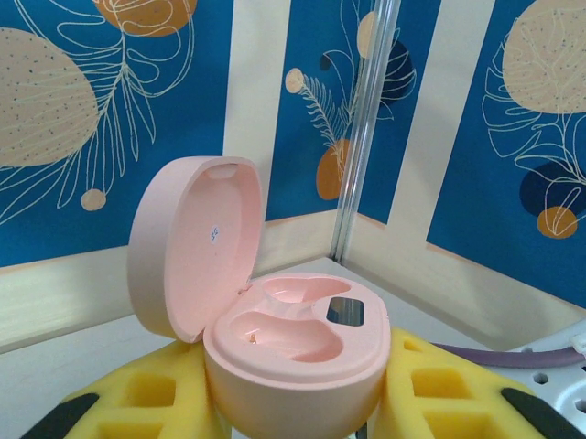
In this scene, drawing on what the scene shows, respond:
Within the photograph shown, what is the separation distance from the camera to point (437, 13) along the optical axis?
764mm

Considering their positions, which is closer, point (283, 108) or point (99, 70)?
point (99, 70)

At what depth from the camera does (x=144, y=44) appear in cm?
53.3

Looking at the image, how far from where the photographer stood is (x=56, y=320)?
58.1 cm

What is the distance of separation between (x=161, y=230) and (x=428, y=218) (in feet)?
2.747

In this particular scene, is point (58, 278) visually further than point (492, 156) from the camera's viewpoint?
No

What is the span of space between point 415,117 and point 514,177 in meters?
0.254

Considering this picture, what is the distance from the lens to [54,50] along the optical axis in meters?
0.466

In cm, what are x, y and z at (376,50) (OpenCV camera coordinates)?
(19.8, -40.1, 85.2)

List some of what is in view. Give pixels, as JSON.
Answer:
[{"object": "pink charging case", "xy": [293, 358]}]

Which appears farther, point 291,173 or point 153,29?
point 291,173

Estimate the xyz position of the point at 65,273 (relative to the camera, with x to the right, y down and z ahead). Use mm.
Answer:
(-363, 88, 568)

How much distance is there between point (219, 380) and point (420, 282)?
873 millimetres

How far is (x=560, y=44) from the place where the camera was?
0.620 meters

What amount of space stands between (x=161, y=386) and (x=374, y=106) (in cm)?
91.1

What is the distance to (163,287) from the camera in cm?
7.4

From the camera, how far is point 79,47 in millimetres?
482

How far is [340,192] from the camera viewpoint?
0.978m
